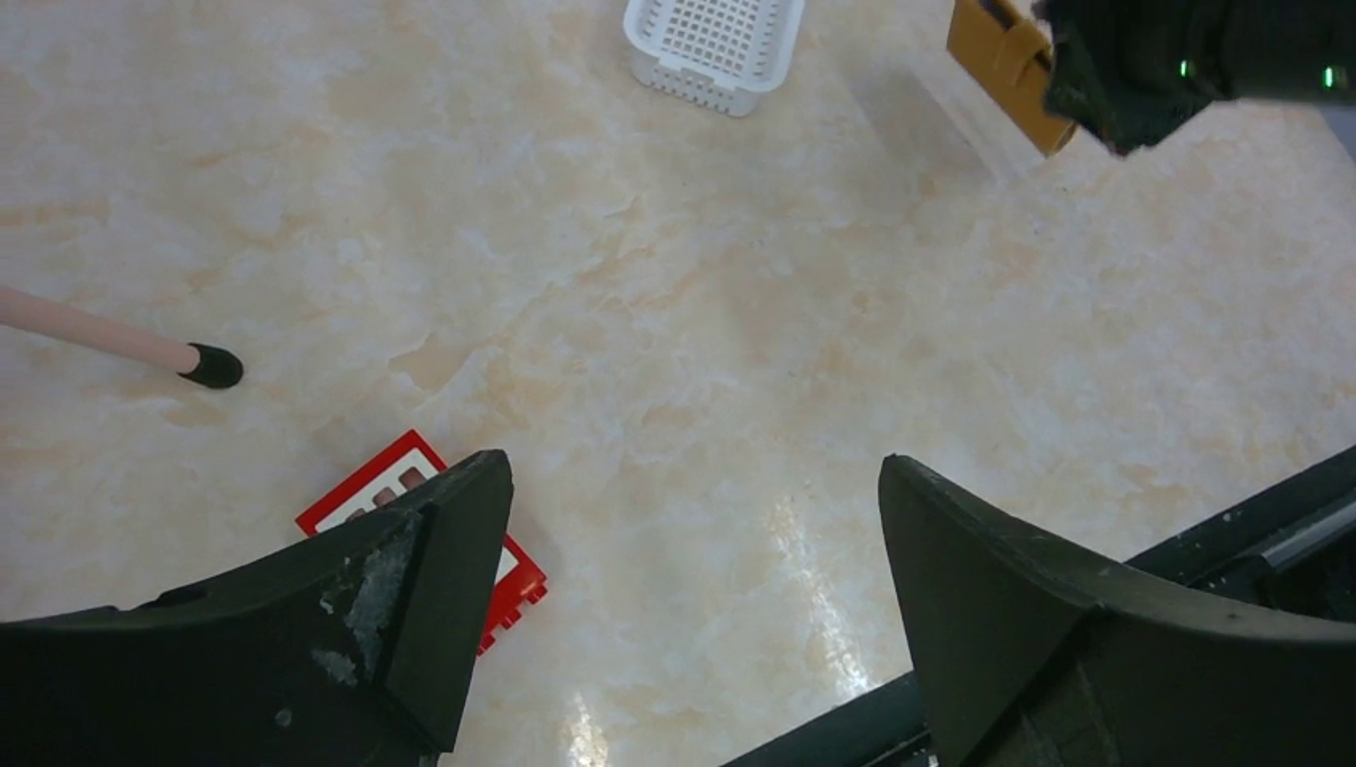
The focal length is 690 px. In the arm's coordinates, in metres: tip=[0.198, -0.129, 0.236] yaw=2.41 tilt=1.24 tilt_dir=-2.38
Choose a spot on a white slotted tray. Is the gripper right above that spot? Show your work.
White slotted tray: pixel (713, 43)
Spot straight below the gripper: (596, 573)
Offset right in the picture ≈ 0.064 m
Offset up in the picture ≈ 0.354 m
Picture right, in the arm's axes = (cos(yaw), sin(yaw)) = (cos(2.41), sin(2.41)) = (-0.744, 0.668)
Picture up, in the arm's axes = (-sin(yaw), cos(yaw)) = (-0.668, -0.744)
Move = offset right × picture right + offset up × picture up = 0.064 × (-0.744, 0.668) + 0.354 × (-0.668, -0.744) = (-0.284, -0.221) m
New position = tip + move = (0.198, -0.129) + (-0.284, -0.221) = (-0.086, -0.350) m
Length of the move = √((-0.284)² + (-0.221)²) = 0.360 m
Lined up (within 0.02 m)? 0.360 ≥ 0.02, so no
